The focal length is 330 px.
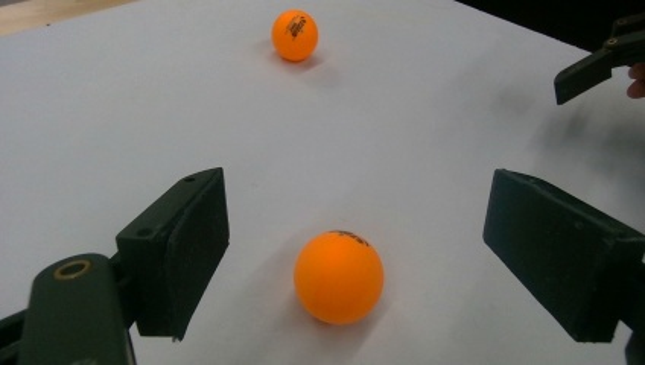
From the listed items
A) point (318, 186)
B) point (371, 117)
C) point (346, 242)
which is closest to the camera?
point (346, 242)

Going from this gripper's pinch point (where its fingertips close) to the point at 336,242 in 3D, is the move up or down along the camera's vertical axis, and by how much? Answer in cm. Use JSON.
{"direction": "down", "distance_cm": 2.4}

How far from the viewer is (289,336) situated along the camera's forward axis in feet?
0.493

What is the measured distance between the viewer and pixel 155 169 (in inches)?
7.87

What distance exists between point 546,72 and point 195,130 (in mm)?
347

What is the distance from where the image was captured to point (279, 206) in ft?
0.638

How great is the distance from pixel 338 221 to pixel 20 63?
26.8cm

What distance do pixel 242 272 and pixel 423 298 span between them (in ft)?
0.307

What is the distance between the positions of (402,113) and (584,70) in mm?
130

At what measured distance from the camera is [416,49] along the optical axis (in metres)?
0.336

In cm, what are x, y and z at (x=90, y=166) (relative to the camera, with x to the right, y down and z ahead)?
(-13.8, -1.0, 19.6)

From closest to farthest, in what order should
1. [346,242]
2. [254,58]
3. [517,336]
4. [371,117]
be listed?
[346,242]
[517,336]
[371,117]
[254,58]

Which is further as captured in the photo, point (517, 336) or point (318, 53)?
point (318, 53)

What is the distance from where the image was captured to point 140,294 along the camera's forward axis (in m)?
0.066

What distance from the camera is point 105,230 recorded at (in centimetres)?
17.1

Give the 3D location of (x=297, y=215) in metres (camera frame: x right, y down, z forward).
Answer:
(-0.015, 0.019, 0.192)

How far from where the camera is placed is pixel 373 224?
19.5 centimetres

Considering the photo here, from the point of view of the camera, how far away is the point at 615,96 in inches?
12.70

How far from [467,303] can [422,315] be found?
1.08 inches

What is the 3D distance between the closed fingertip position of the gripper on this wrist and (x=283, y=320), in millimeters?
81

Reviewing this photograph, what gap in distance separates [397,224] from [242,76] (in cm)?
17.3

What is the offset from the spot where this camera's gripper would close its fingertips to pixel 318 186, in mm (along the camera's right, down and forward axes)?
(-12, 0, 96)

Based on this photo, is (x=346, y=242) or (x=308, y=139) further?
(x=308, y=139)

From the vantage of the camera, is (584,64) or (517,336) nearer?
(517,336)

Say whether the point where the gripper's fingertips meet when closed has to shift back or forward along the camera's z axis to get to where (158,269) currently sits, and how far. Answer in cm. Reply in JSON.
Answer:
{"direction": "back", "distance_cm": 4.7}

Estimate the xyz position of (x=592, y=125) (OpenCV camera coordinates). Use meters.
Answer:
(0.237, -0.050, 0.288)

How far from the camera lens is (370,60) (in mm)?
312
